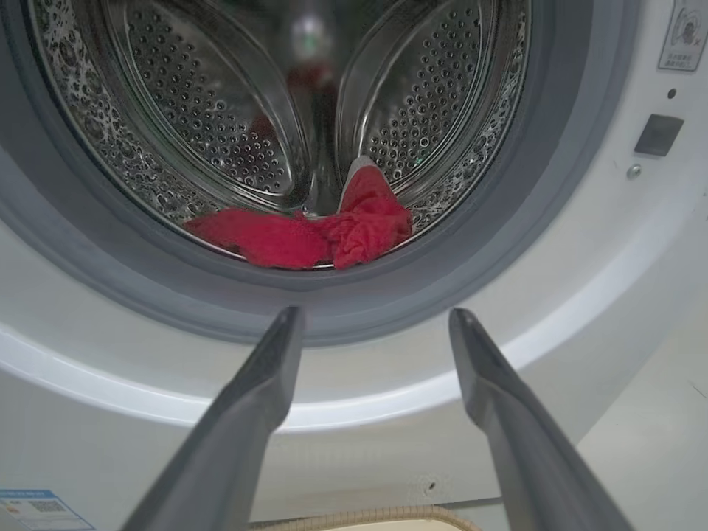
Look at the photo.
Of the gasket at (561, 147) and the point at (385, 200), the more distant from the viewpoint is the point at (385, 200).
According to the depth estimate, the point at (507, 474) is 0.06 m from the camera.
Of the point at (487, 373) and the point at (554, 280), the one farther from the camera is the point at (554, 280).
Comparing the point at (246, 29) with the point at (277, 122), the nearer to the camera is the point at (246, 29).
